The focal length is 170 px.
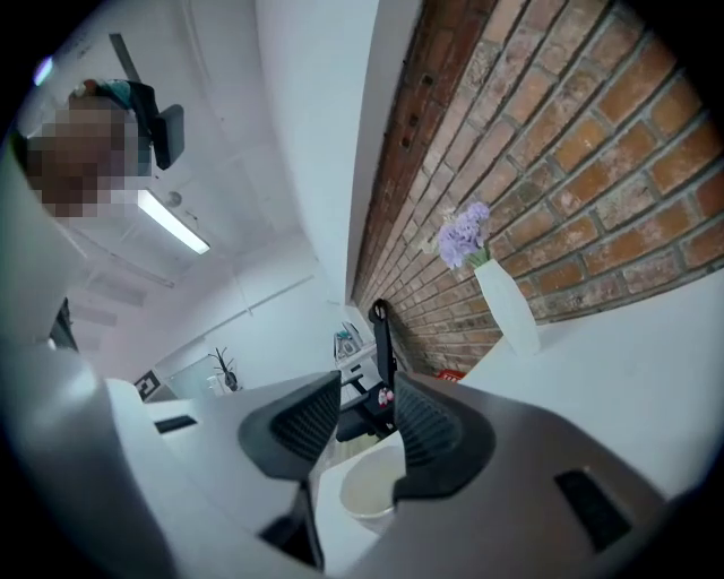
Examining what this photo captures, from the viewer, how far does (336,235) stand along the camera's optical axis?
1.12 metres

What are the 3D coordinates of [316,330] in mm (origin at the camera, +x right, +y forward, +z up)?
(-771, 2613, -651)

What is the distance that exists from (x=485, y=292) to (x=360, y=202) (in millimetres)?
618

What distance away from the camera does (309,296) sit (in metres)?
2.77

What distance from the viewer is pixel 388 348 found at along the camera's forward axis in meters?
1.06

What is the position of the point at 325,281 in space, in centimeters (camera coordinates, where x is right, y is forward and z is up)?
(-68.1, 289.3, 15.2)

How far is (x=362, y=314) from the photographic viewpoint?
261.0 centimetres

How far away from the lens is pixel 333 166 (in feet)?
2.08

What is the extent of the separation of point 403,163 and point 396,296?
2.510ft

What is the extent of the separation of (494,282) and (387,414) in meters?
1.08

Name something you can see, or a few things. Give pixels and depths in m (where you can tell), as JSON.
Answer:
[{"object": "brick wall", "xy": [589, 146]}, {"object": "white vase", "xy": [505, 303], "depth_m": 0.279}]

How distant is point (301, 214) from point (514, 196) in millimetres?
2449

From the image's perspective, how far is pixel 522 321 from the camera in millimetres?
259

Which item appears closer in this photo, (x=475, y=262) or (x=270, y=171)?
(x=475, y=262)

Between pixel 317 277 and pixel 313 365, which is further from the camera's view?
pixel 317 277

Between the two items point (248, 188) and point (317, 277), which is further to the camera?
point (317, 277)

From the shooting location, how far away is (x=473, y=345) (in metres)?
0.60

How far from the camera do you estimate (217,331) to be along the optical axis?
2.33 meters
